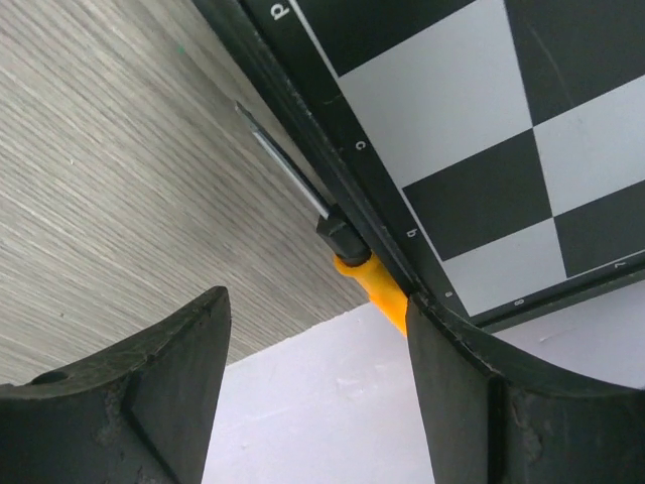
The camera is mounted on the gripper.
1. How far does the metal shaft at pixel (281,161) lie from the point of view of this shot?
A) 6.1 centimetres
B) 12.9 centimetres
B) 12.9 centimetres
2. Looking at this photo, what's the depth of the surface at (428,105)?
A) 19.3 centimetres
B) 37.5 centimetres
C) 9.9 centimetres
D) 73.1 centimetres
C) 9.9 centimetres
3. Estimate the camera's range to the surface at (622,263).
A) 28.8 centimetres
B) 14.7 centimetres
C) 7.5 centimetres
B) 14.7 centimetres
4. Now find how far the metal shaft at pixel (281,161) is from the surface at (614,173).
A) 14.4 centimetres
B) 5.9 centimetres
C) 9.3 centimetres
C) 9.3 centimetres
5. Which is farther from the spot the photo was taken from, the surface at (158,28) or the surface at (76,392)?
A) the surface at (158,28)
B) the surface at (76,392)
A) the surface at (158,28)
